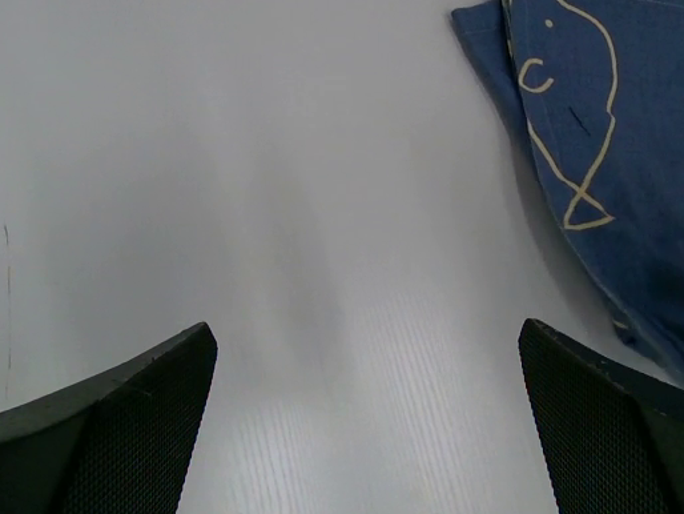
[request] In three-dimensional space, how far apart are pixel (389, 342) and pixel (57, 361)?
[reply] I get 19.6 centimetres.
[request] From the camera, how far is pixel (655, 266)?
[reply] The camera is 37.2 centimetres from pixel (655, 266).
[request] What's the spatial distance between pixel (615, 312) and pixel (228, 229)?
[reply] Best guess: 28.8 centimetres.
[request] Pixel (57, 361) vs pixel (309, 179), which is nearer the lens?
[reply] It looks like pixel (57, 361) is nearer.
[request] Let me check the distance from pixel (655, 266) to pixel (309, 179).
[reply] About 26.6 centimetres, straight-line.
[request] Say the depth of pixel (615, 312).
[reply] The depth is 37.4 centimetres.
[request] distance from camera to pixel (228, 229)?
[reply] About 32.6 centimetres from the camera.
[request] What's the distance to pixel (389, 342) from the camera position?
[reply] It's roughly 34.0 centimetres from the lens.
